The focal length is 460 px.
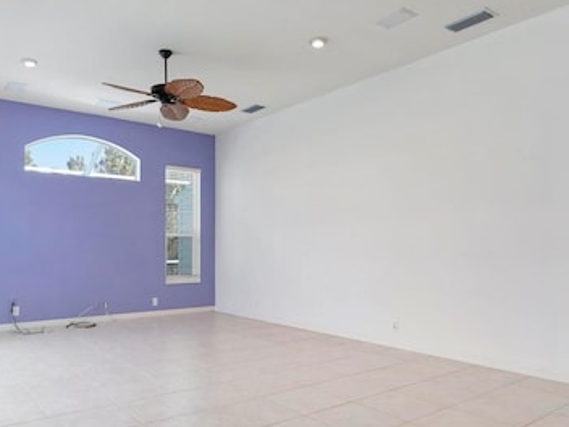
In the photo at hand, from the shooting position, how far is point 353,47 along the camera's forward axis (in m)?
5.11

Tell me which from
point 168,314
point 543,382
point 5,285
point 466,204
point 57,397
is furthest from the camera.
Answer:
point 168,314

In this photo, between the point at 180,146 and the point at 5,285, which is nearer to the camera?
the point at 5,285

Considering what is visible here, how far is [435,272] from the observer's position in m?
5.25

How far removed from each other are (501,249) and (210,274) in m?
5.15

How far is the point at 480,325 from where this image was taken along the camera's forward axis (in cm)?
485

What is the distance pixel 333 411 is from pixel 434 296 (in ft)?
7.57

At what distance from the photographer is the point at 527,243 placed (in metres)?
4.61

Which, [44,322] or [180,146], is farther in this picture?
[180,146]

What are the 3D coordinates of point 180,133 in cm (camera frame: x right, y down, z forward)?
(-189, -141, 824)

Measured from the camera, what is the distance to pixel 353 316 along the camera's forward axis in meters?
6.04

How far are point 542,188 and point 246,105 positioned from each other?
4.10 meters

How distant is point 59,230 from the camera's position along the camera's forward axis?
21.9 feet

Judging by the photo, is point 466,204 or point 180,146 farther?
point 180,146

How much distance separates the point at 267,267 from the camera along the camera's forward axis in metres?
7.41

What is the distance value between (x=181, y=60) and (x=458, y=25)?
2.82m

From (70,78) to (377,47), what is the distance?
3622mm

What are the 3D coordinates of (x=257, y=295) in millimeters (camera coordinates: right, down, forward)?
(-471, 1362, 7577)

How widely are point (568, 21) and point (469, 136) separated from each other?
1.21 m

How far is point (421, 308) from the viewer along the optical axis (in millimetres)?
5333

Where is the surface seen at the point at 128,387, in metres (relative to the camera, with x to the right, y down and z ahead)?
(-1.36, 1.50, 3.79)

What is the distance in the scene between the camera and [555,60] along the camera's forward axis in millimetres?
4534

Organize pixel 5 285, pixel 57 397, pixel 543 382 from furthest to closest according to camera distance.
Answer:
pixel 5 285 → pixel 543 382 → pixel 57 397
